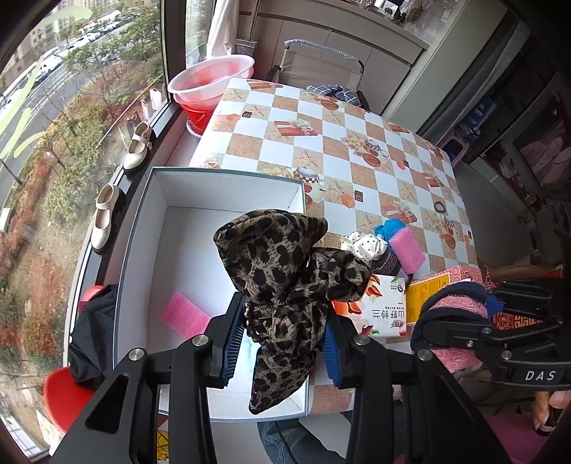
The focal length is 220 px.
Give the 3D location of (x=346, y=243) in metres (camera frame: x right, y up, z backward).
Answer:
(0.107, 0.001, -0.344)

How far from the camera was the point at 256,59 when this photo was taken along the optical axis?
3.349ft

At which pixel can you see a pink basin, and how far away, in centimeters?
(211, 77), 84.0 centimeters

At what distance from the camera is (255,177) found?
0.27m

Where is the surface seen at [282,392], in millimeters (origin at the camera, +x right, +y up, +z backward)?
(1, -82, -100)

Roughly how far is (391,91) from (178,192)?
1.60 meters

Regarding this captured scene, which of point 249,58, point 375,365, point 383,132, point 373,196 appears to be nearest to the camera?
point 375,365

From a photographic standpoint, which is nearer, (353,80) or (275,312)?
(275,312)

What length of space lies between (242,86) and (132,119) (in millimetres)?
711

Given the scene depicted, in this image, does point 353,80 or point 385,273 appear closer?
point 385,273

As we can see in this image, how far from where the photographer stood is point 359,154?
0.47m

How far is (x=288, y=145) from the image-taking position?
429 millimetres

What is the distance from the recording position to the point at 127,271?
197 millimetres

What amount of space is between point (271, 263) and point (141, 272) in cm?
23.0

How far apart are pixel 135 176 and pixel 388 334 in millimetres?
956

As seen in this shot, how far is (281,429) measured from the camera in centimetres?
38.9

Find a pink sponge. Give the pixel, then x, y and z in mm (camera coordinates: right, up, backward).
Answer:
[186,318], at (-122, -98, -254)

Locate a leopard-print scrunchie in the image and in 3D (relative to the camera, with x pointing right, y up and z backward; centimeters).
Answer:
[286,271], at (0.2, -1.1, -8.7)

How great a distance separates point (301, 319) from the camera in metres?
0.09

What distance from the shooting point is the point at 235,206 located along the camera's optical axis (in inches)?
13.06

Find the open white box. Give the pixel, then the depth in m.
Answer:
(228, 186), 0.285 m
